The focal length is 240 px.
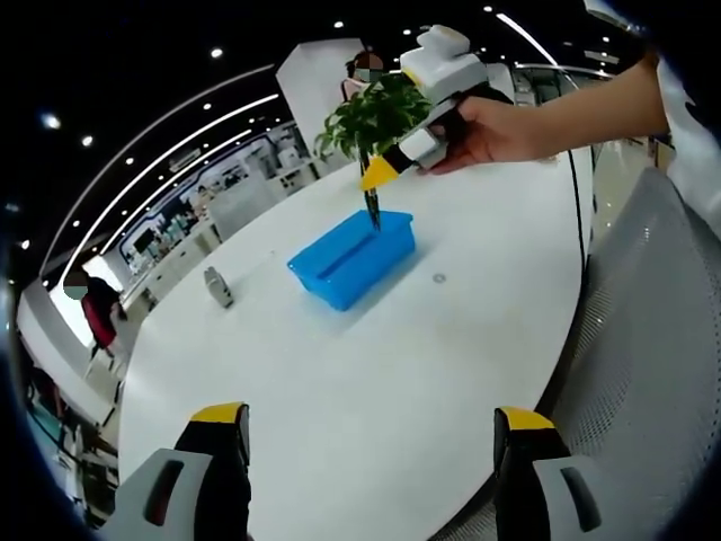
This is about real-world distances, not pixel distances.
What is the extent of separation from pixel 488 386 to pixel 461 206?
13.70 inches

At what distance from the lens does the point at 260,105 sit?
3.44 m

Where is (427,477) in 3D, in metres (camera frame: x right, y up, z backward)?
(0.041, -0.141, -0.137)

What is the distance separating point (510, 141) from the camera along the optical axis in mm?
164

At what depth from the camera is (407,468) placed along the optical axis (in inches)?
5.79

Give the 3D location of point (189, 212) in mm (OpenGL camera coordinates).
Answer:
(-3939, 1697, -3773)

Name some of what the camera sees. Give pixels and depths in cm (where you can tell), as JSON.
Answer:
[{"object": "container", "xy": [350, 259]}, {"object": "washer", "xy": [439, 278], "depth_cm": 29.1}]

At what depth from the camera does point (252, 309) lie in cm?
39.3

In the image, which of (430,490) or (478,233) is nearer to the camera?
(430,490)

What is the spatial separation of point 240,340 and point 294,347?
125mm

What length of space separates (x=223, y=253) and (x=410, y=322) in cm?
83.6

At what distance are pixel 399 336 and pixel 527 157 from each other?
23.3 cm

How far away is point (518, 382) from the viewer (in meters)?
0.17

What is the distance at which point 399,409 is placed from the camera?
0.19 metres

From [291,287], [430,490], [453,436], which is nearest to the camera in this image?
[430,490]

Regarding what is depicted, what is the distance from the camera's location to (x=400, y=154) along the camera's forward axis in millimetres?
200

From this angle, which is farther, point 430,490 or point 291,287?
point 291,287

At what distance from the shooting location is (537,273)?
238mm
